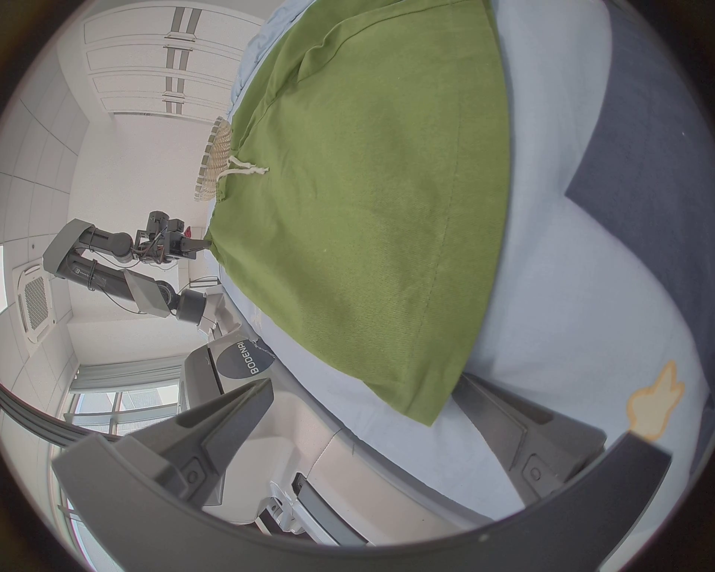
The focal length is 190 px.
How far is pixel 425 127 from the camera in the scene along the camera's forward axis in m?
0.074

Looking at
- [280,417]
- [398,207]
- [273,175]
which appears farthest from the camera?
[273,175]

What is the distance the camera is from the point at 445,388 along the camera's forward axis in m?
0.073

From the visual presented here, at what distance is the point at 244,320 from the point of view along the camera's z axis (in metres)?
0.292

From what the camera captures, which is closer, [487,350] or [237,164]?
[487,350]

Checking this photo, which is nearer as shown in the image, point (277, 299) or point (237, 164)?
point (277, 299)

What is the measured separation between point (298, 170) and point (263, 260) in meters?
0.086

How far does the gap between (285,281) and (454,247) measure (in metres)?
0.115

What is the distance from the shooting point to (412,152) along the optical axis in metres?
0.081

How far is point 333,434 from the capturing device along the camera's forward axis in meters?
0.133

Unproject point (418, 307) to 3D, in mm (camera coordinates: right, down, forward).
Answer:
(27, 9, 82)

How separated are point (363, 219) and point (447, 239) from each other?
47 millimetres

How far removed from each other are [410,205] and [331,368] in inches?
4.70

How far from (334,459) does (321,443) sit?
17mm

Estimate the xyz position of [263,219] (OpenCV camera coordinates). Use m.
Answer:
(-0.102, -0.074, 0.194)

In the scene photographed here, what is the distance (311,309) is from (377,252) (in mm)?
55

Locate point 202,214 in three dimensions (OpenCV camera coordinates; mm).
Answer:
(-2491, -1159, 2485)

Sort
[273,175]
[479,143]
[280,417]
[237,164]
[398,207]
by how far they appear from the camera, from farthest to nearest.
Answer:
[237,164]
[273,175]
[280,417]
[398,207]
[479,143]

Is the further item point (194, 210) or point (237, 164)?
point (194, 210)

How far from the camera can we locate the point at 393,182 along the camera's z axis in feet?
0.293

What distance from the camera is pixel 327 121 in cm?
12.4

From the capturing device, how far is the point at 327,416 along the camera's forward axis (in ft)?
0.473

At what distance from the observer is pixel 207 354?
0.208 meters
